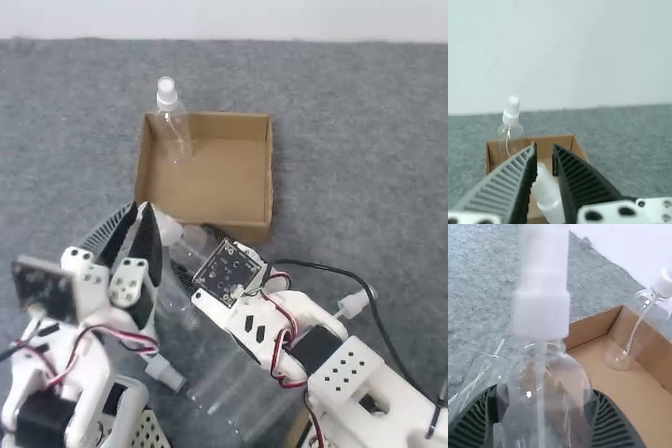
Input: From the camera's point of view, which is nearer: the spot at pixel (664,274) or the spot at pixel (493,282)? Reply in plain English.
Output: The spot at pixel (664,274), I think.
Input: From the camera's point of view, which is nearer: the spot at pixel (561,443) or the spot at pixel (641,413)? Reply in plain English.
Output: The spot at pixel (561,443), I think.
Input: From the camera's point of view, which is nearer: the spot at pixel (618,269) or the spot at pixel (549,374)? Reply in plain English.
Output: The spot at pixel (549,374), I think.
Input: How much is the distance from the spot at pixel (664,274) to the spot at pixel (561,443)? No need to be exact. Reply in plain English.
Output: Around 7 in.
